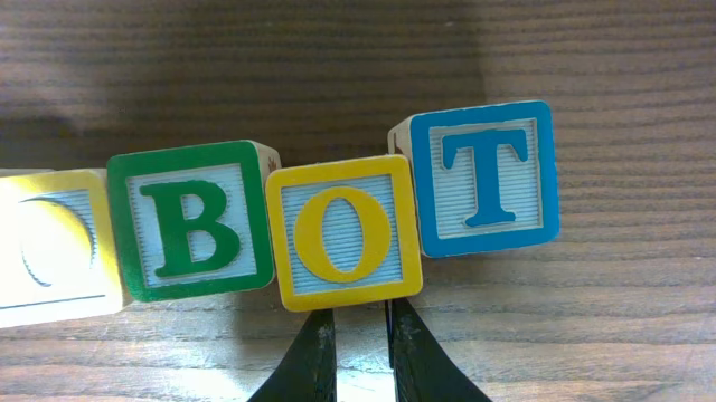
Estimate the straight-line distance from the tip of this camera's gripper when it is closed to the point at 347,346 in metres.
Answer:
0.015

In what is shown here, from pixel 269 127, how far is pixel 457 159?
5.3 cm

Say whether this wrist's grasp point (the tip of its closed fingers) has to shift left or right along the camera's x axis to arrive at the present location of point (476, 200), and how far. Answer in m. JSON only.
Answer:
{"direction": "right", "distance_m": 0.025}

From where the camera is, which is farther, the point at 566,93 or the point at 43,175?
the point at 566,93

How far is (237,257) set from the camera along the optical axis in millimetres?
73

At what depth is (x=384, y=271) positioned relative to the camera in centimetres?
7.5

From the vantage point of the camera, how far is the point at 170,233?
72 mm

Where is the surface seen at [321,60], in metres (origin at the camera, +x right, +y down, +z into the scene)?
(-0.009, -0.038, 0.100)

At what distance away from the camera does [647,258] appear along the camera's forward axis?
110 millimetres

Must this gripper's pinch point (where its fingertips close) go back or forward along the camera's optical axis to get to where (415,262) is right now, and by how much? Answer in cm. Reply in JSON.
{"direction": "back", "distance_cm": 2.0}

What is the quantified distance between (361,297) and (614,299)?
8.7 centimetres

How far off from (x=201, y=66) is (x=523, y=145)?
8.4cm

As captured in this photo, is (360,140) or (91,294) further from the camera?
(360,140)

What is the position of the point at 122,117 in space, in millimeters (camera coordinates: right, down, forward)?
(-63, -22, 98)

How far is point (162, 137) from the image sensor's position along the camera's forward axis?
9.9 centimetres

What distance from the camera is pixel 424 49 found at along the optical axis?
0.101m

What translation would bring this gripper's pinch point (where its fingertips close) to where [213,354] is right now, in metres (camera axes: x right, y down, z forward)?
(-0.041, 0.011, 0.011)

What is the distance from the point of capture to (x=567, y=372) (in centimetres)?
11.2

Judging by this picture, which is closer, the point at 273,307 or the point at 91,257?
the point at 91,257

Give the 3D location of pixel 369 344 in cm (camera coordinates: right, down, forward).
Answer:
(0.4, 4.3, 10.8)

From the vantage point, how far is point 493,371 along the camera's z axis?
11.0 centimetres

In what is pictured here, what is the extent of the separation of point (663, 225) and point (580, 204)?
2.8 centimetres

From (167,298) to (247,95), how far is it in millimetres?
56

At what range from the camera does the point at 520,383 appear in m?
0.111
